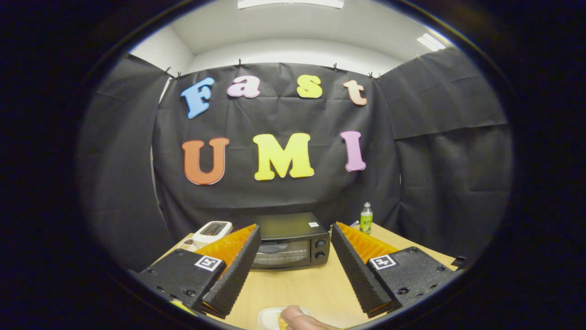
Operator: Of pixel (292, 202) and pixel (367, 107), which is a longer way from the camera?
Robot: Pixel (367, 107).
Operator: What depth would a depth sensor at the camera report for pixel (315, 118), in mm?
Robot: 942 mm.
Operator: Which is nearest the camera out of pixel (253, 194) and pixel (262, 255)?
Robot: Pixel (262, 255).
